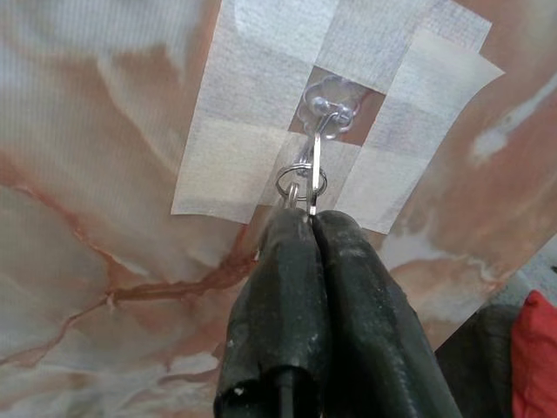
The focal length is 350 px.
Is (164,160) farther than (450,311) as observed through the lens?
No

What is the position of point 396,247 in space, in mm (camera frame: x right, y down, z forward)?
(70, 25, 206)

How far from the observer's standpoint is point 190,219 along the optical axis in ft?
0.520

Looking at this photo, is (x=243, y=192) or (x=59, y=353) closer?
(x=243, y=192)

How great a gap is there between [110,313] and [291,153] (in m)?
0.130

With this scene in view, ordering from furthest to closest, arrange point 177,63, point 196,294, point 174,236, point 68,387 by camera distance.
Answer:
point 68,387 → point 196,294 → point 174,236 → point 177,63

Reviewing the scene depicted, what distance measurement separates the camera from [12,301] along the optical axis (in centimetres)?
16.7

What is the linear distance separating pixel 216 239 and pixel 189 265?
0.021 metres

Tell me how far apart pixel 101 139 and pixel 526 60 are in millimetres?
179

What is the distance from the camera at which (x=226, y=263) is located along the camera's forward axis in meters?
0.182

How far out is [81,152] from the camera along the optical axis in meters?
0.130

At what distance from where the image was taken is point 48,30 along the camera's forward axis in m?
0.105

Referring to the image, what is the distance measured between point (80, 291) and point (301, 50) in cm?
15.1

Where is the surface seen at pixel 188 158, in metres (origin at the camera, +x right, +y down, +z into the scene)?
(-0.036, -0.019, 0.140)

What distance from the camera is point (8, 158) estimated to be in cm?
12.5

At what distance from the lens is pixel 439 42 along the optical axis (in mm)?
135

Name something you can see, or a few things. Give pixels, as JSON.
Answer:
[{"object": "silver key ring", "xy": [302, 182]}, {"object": "clear hook", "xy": [330, 111]}]

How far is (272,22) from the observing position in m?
0.116
